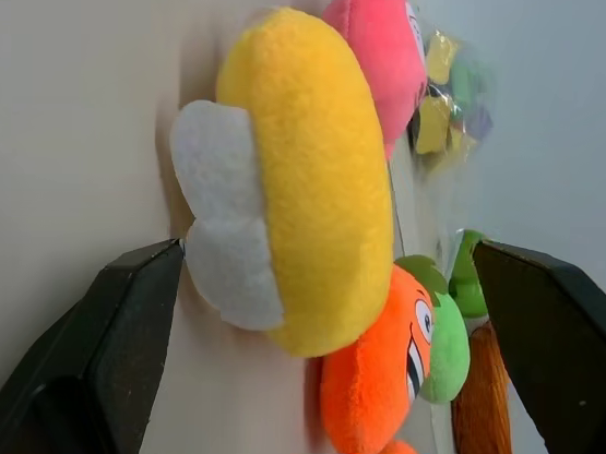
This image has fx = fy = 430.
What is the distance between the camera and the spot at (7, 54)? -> It's about 8.2 cm away.
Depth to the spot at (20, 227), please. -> Depth: 8.0 cm.
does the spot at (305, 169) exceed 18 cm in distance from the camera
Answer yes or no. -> no
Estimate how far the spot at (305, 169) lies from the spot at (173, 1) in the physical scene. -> roughly 6.8 cm
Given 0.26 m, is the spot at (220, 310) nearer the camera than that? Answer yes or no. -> yes
